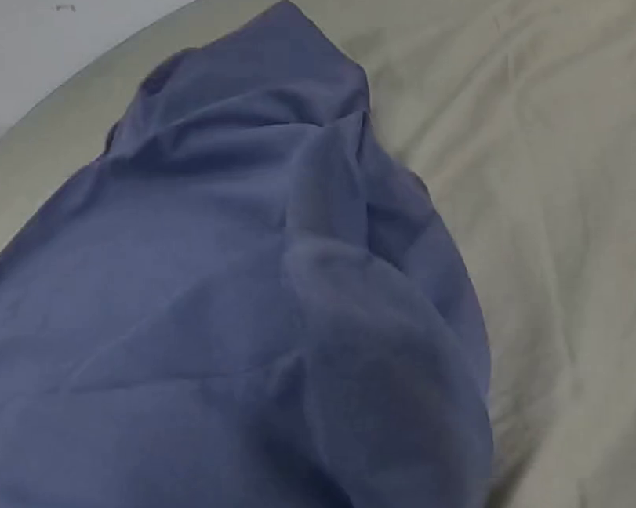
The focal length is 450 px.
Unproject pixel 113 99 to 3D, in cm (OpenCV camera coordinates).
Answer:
(-26.0, -20.4, 52.7)

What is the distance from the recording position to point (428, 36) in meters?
0.294

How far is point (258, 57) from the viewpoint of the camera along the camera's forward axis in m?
0.271

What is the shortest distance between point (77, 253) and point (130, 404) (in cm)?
12.8

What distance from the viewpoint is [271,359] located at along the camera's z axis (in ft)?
0.500

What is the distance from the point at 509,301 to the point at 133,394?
0.486ft

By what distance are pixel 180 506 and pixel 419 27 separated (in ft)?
1.090

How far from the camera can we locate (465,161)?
18.5 cm

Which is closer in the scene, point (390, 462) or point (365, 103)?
point (390, 462)

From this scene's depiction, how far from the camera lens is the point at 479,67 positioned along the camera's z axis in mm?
240

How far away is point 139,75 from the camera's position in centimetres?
55.3

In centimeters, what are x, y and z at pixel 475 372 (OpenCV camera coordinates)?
(4.6, 3.4, 12.1)

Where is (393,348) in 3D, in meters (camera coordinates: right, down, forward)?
(0.021, 0.027, 0.124)

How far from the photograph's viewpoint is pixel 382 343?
0.126 m

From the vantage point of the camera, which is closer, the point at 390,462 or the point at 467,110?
the point at 390,462

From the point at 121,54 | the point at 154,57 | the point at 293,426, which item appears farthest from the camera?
the point at 121,54

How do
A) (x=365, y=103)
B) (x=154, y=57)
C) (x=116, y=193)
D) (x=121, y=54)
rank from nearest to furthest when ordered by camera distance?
(x=365, y=103) → (x=116, y=193) → (x=154, y=57) → (x=121, y=54)

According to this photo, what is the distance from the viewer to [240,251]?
19.4 cm

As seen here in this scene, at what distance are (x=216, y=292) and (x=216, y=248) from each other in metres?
0.028

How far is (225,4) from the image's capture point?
0.695 metres

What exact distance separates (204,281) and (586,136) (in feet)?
0.582

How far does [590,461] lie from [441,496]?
0.137ft

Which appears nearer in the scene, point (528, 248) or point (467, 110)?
point (528, 248)
